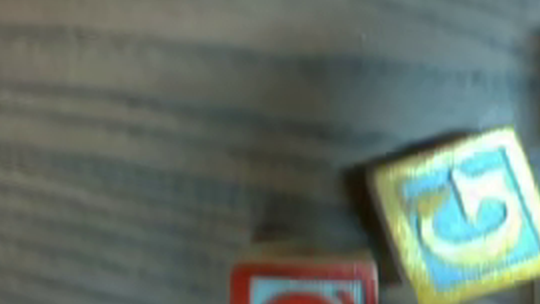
Q1. If I drew a straight line from the spot at 233,197 to the tilted yellow cube seen at 461,219, how long would it be?
Options: 30 millimetres | 57 millimetres
A1. 57 millimetres

Q2. If I drew a straight line from the spot at 229,233 to the spot at 171,213, how long would it be?
A2. 15 millimetres.

Q3. If I drew a straight line from the spot at 329,131 to the spot at 13,139, how long would it be?
Options: 145 millimetres | 80 millimetres | 44 millimetres
A3. 80 millimetres

Q4. If I drew a straight line from the spot at 429,187 to the spot at 485,87, how long would it be?
Options: 41 millimetres | 74 millimetres
A4. 41 millimetres

Q5. i need the depth for the tilted yellow cube seen at 461,219
Options: 127 millimetres | 85 millimetres
A5. 127 millimetres

Q6. If I'm looking through this camera, how far away is the spot at 329,131?
Options: 158 millimetres | 291 millimetres
A6. 158 millimetres

Q7. Is the spot at 429,187 more in the foreground than the spot at 171,213?
Options: Yes | No
A7. Yes

Q8. I want to know how far the spot at 485,87 is from the camera.
Options: 154 millimetres | 72 millimetres
A8. 154 millimetres

